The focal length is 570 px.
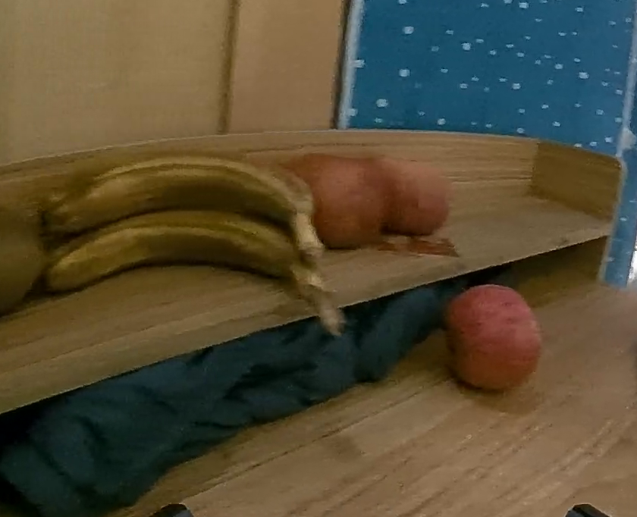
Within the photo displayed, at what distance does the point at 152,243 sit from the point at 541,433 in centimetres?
24.2

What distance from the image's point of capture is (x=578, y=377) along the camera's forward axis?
1.181 ft

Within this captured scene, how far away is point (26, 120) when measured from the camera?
0.29 meters

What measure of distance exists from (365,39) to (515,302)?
0.763 ft

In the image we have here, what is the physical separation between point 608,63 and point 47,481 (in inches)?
26.76

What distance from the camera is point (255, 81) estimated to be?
0.37 meters

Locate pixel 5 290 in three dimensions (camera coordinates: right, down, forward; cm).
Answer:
(-14.5, 0.8, 23.5)

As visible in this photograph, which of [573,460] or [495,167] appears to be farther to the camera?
[495,167]

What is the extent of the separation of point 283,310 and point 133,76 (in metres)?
0.17

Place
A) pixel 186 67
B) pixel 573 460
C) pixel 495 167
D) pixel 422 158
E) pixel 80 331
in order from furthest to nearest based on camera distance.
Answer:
pixel 495 167 > pixel 422 158 > pixel 186 67 > pixel 573 460 > pixel 80 331

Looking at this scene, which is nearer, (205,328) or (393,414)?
(205,328)

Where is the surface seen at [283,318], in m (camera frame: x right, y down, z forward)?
(-0.018, 0.029, 0.281)

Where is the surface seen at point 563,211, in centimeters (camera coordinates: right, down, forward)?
(25.0, -5.7, 55.1)

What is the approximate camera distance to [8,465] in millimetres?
187

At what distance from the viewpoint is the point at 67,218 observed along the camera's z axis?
0.853ft

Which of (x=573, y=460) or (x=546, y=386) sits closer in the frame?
(x=573, y=460)

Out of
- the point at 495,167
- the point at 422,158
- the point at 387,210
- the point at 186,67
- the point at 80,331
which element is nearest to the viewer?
the point at 80,331

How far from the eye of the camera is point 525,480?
25.4 cm

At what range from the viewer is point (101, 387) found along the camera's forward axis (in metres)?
0.22

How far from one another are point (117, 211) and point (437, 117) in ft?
1.08

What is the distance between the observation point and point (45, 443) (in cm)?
19.8

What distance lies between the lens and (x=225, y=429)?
268 mm

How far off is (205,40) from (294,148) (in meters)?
0.10
